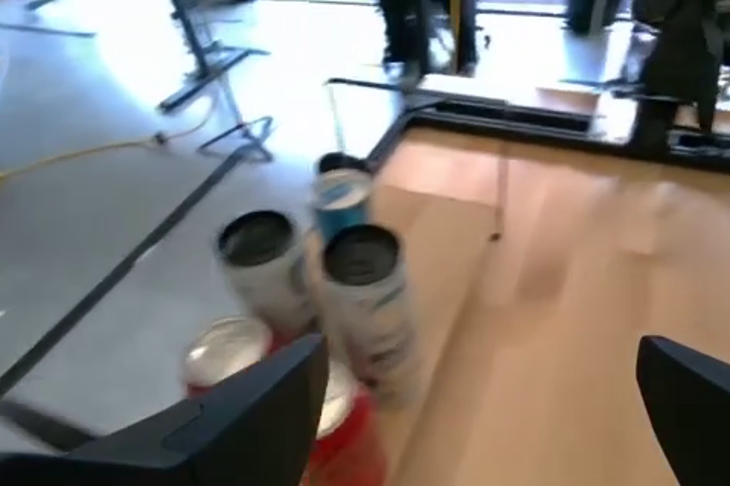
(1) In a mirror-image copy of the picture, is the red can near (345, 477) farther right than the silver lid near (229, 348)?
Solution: no
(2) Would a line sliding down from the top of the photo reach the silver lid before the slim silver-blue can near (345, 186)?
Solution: no
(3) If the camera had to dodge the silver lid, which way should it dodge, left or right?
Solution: right
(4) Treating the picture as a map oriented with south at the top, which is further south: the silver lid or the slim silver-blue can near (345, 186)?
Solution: the slim silver-blue can
